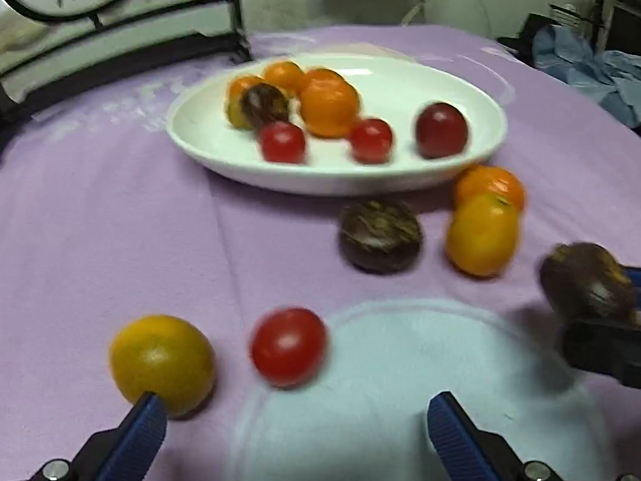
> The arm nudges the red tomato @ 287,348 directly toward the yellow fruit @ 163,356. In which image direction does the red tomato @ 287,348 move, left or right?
left
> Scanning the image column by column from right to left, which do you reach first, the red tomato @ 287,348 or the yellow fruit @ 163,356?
the red tomato
